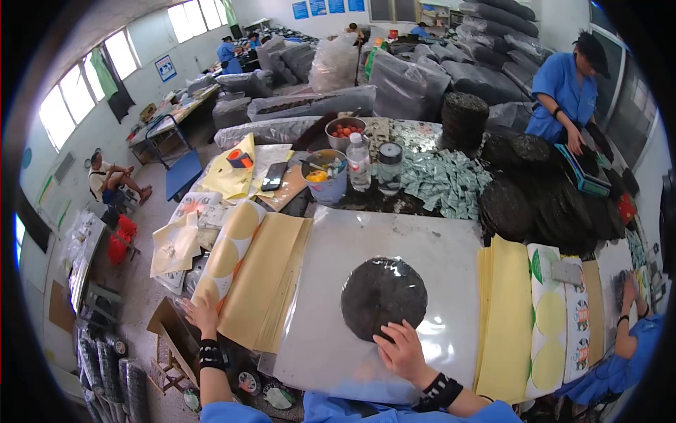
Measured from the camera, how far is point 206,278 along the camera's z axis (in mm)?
540

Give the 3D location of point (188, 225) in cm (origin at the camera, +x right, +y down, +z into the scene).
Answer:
(-63.3, 0.4, 69.1)

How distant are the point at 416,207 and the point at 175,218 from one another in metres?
0.986

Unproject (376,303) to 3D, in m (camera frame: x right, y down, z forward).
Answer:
(0.064, 0.175, 0.451)

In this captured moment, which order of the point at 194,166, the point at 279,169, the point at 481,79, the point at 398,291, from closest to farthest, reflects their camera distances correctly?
the point at 398,291
the point at 279,169
the point at 481,79
the point at 194,166

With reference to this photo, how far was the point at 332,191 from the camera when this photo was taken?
664 millimetres

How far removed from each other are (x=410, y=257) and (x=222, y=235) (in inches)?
22.66

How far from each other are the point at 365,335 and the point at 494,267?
1.303ft

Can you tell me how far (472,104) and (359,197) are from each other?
624 mm

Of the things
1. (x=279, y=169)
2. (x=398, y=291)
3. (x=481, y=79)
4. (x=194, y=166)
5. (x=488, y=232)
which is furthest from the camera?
(x=194, y=166)

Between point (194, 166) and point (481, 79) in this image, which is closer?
point (481, 79)

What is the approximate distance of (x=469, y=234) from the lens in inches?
23.70

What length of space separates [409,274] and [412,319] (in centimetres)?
10.3

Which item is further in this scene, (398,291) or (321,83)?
(321,83)

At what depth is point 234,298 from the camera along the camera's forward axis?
1.705 ft

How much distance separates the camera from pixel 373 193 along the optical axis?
28.65 inches

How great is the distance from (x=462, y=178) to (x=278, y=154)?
74.7 cm

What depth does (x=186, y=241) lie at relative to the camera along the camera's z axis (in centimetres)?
64.9

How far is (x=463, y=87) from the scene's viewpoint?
1.234 metres

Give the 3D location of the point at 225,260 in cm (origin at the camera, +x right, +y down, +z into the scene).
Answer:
(-37.2, 11.0, 57.6)

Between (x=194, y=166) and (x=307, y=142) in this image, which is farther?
(x=194, y=166)

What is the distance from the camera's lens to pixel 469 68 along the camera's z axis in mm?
1340

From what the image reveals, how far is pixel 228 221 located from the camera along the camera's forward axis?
620 mm
